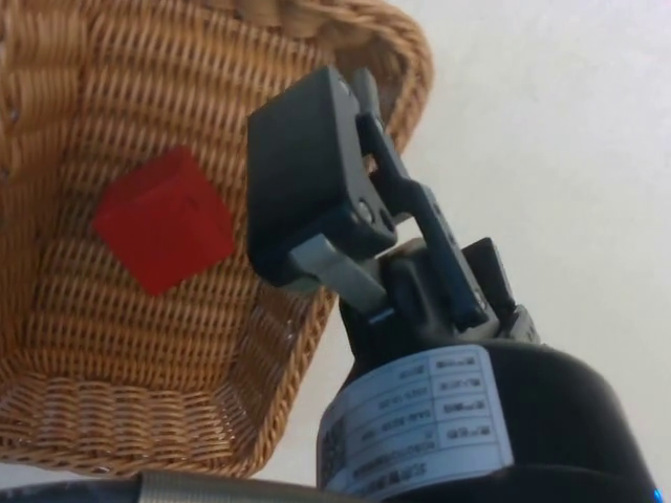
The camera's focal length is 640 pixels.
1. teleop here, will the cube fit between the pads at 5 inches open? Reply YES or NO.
YES
